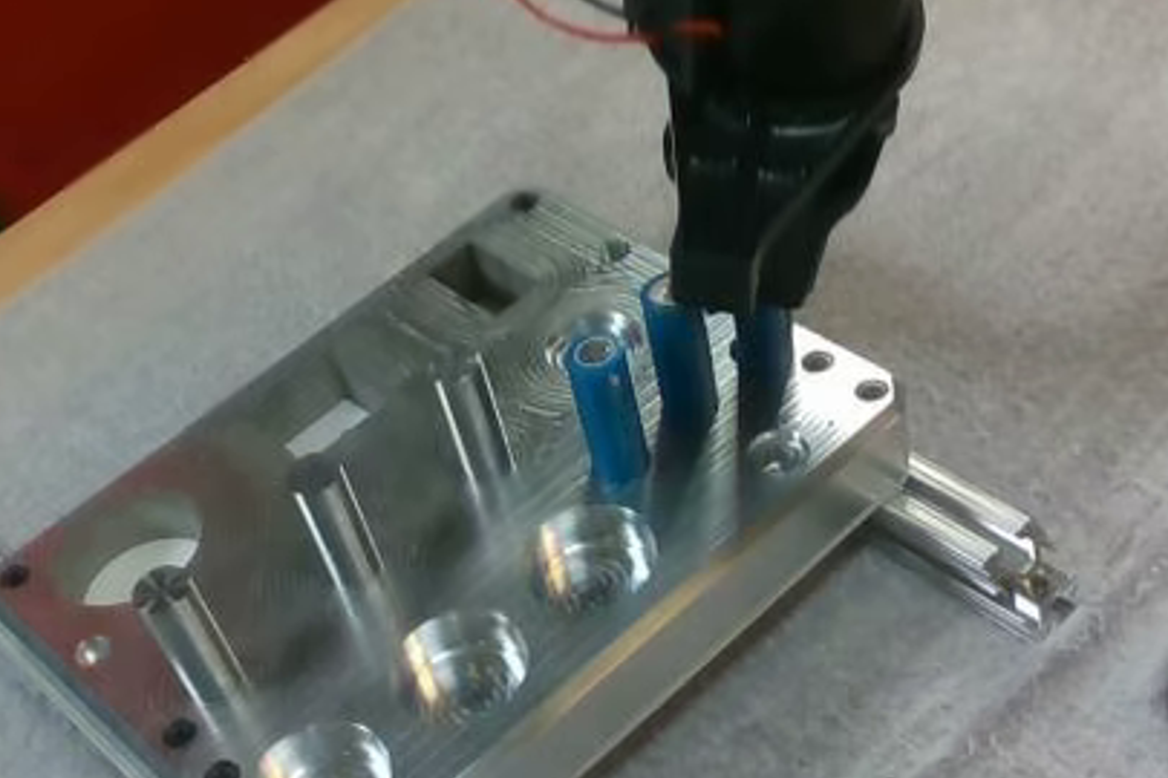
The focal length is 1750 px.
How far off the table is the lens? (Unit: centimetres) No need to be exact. The camera is at 44 centimeters.
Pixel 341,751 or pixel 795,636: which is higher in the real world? Pixel 341,751 is higher.
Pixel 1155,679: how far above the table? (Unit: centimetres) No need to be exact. It's 0 centimeters up.
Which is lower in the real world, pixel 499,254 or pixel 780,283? It's pixel 499,254.
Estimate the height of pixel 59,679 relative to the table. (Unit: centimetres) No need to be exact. Its height is 5 centimeters.
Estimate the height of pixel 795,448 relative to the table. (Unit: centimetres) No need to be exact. It's 6 centimeters up.
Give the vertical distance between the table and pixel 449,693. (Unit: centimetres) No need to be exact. It's 5 centimeters up.
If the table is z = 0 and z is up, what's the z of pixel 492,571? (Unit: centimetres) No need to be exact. It's 6 centimeters up.
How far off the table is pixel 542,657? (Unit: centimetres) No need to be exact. Its height is 6 centimeters.
